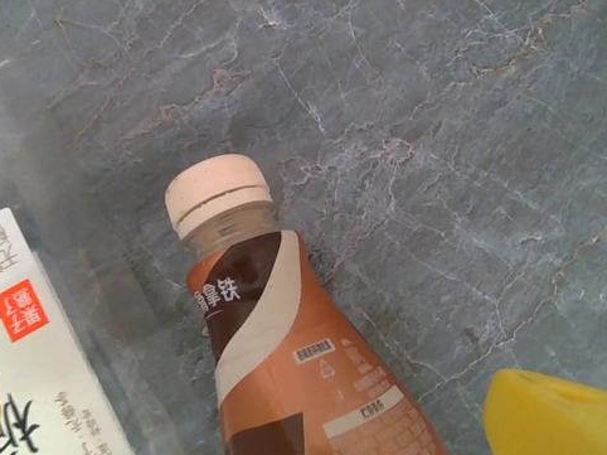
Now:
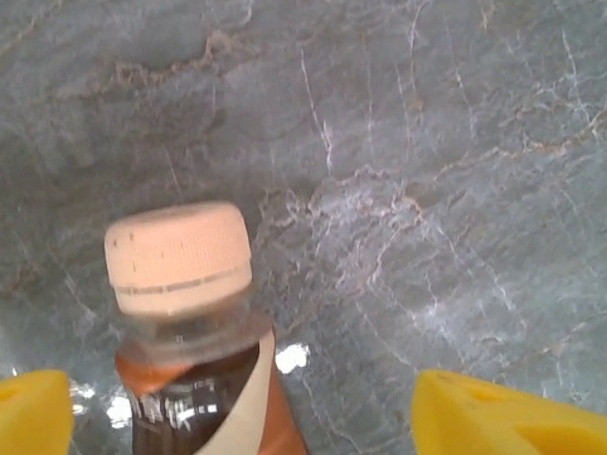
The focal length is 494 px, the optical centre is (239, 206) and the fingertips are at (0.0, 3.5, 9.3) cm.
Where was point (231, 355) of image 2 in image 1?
[258, 236]
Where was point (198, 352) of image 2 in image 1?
[234, 239]
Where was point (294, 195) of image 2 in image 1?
[303, 159]
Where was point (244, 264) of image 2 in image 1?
[260, 185]
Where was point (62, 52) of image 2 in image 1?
[127, 110]
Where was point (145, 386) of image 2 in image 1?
[203, 278]
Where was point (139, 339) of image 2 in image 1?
[196, 255]
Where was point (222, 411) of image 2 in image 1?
[262, 279]
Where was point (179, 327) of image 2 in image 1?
[219, 231]
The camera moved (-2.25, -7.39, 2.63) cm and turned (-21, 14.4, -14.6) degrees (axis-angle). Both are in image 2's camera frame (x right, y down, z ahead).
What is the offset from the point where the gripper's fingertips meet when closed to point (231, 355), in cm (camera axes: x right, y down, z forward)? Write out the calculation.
Same point in image 1: (258, 236)
Lens distortion: small
With the camera's turn undone = (258, 236) rotated by (21, -14.4, 14.6) degrees = (146, 37)
Disparity in y = 37 - 355 = -318 px
Pixels from centre = 37 - 206 = -169 px
Depth = (focal length · move down - pixels from centre · move ahead) / disparity = (494 · (-7.39) - (-169) · 2.63) / (-318) = (-3650.66 - (-444.47)) / (-318) = -3206.19 / (-318) = 10.1 cm
Right of the camera = (x - centre x) · depth / focal length = (231 - 239) · 10.1 / 494 = -0.2 cm
Down from the camera = (y - centre y) · depth / focal length = (355 - 206) · 10.1 / 494 = 3.0 cm
From the fingertips = (right, down, depth) - fingertips = (-0.2, 3.0, 10.1) - (0.0, 3.5, 9.3) = (-0.2, -0.5, 0.8) cm
Between the fingers? maybe
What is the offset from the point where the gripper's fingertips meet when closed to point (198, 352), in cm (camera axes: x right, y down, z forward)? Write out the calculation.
Same point in image 1: (234, 239)
Lens distortion: small
With the camera's turn undone = (234, 239) rotated by (21, -14.4, 14.6) degrees = (119, 33)
Disparity in y = 33 - 352 = -319 px
Pixels from centre = 33 - 206 = -173 px
Depth = (focal length · move down - pixels from centre · move ahead) / disparity = (494 · (-7.39) - (-173) · 2.63) / (-319) = (-3650.66 - (-454.99)) / (-319) = -3195.67 / (-319) = 10.0 cm
Right of the camera = (x - centre x) · depth / focal length = (198 - 239) · 10.0 / 494 = -0.8 cm
Down from the camera = (y - centre y) · depth / focal length = (352 - 206) · 10.0 / 494 = 3.0 cm
From the fingertips = (right, down, depth) - fingertips = (-0.8, 3.0, 10.0) - (0.0, 3.5, 9.3) = (-0.8, -0.5, 0.7) cm
Between the fingers? maybe
